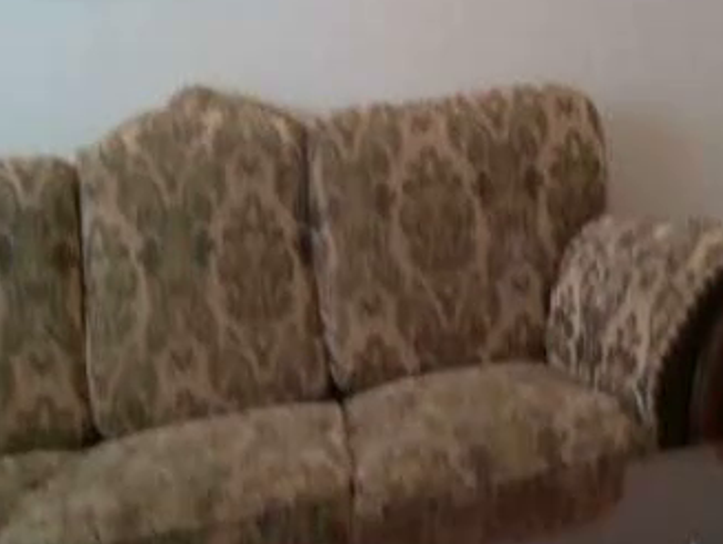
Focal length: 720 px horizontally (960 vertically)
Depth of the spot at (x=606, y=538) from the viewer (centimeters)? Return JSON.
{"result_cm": 64.8}

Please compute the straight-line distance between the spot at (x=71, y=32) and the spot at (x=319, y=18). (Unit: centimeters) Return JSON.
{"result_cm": 63.7}

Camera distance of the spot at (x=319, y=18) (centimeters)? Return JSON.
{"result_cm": 205.9}

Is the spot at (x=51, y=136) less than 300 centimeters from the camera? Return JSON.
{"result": true}

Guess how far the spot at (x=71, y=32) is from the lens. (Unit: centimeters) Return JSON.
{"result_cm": 202.0}

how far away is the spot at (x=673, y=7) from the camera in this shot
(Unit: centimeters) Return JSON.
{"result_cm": 210.4}

